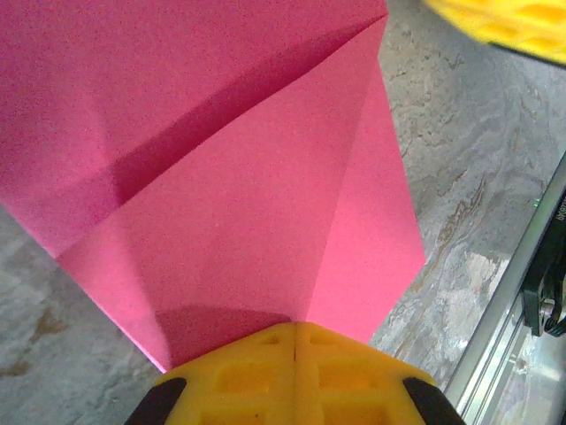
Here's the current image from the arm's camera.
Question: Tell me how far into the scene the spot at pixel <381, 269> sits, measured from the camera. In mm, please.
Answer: approximately 116 millimetres

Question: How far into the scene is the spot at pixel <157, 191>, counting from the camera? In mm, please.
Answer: approximately 62 millimetres

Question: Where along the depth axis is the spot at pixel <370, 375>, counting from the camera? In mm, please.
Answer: approximately 68 millimetres

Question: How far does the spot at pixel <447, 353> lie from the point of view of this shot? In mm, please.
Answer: approximately 178 millimetres

